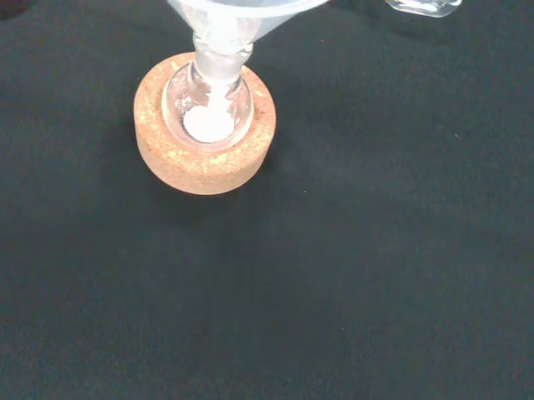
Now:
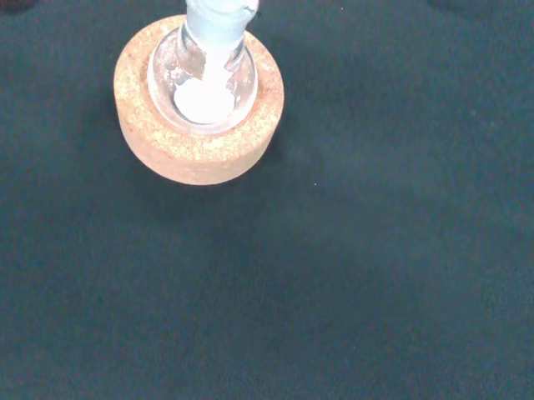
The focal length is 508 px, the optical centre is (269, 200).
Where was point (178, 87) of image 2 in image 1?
[187, 112]
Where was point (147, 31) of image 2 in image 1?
[159, 67]
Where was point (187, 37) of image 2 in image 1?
[195, 73]
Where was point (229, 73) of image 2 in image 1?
[230, 101]
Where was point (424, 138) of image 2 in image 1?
[397, 149]
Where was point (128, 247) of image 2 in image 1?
[148, 248]
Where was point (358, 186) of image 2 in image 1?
[341, 192]
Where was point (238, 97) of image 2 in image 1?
[237, 120]
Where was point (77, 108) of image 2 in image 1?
[100, 133]
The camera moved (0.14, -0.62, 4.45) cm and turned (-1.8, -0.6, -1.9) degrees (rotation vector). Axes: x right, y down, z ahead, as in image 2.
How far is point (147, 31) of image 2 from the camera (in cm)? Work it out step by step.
In image 1: (159, 67)
Lens distortion: small
Without the rotation = (159, 67) rotated by (1.8, 0.6, 1.9) degrees = (168, 47)
Shift in x = 168 − 147 = 21 px
Pixels from centre = 168 − 269 = -101 px
Depth = (focal length × move right − pixels from centre × move ahead) / shift = (508 × 0.14 − (-101) × 4.45) / 21 = (71.12 − (-449.45)) / 21 = 520.57 / 21 = 24.8 cm
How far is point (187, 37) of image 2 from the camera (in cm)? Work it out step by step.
In image 1: (195, 73)
Lens distortion: small
Without the rotation = (195, 73) rotated by (1.8, 0.6, 1.9) degrees = (204, 54)
Shift in x = 204 − 187 = 17 px
Pixels from centre = 204 − 269 = -65 px
Depth = (focal length × move right − pixels from centre × move ahead) / shift = (508 × 0.14 − (-65) × 4.45) / 17 = (71.12 − (-289.25)) / 17 = 360.37 / 17 = 21.2 cm
